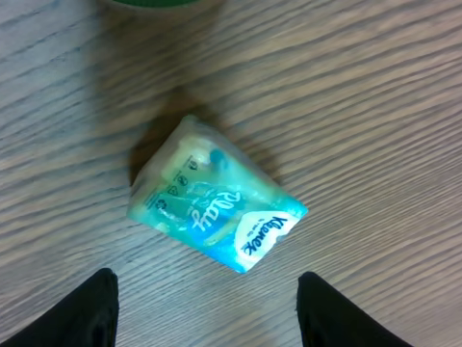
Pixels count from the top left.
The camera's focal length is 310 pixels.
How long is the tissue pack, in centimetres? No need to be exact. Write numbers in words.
Eight centimetres.
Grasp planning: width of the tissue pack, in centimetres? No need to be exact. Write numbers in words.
Five centimetres.
